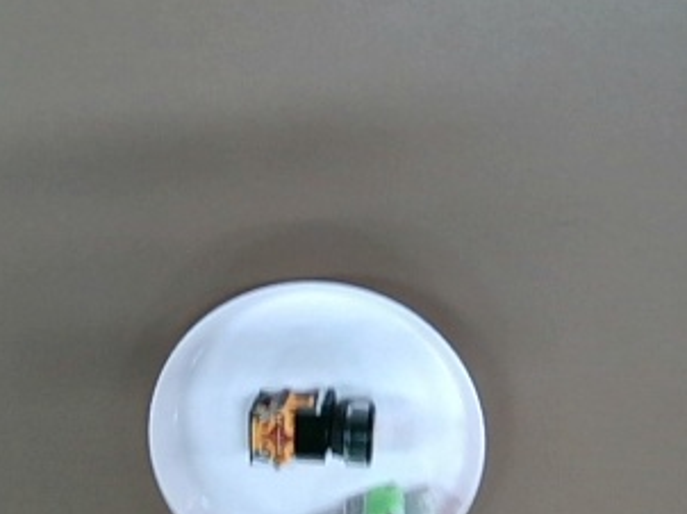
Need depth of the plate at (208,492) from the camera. 500 mm
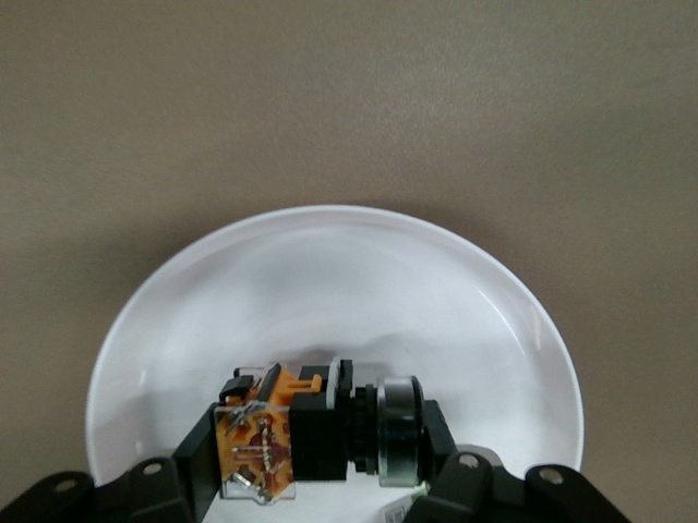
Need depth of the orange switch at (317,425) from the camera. 132 mm
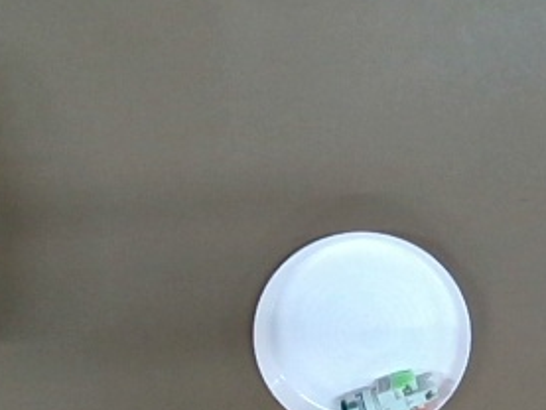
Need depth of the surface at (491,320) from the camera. 633 mm
